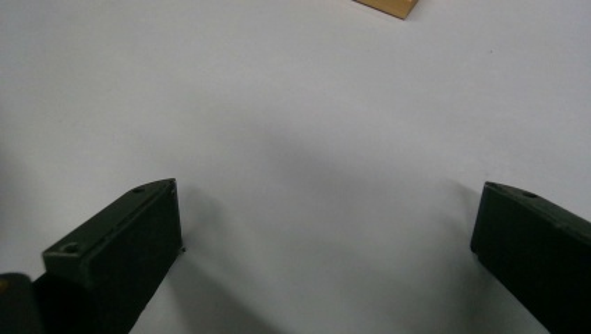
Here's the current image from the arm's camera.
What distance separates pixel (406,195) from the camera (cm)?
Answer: ~10.6 cm
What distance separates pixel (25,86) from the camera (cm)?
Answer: ~12.7 cm
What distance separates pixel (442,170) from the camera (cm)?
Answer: ~11.0 cm
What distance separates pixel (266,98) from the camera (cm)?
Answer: ~12.4 cm
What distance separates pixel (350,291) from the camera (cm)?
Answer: ~9.2 cm
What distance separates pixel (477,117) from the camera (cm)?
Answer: ~12.1 cm
